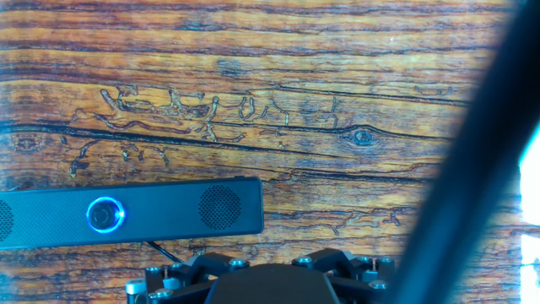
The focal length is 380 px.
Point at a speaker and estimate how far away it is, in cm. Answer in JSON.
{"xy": [141, 212], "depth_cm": 38.9}
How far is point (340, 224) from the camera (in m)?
0.450
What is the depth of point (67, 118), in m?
0.443
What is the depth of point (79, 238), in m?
0.388
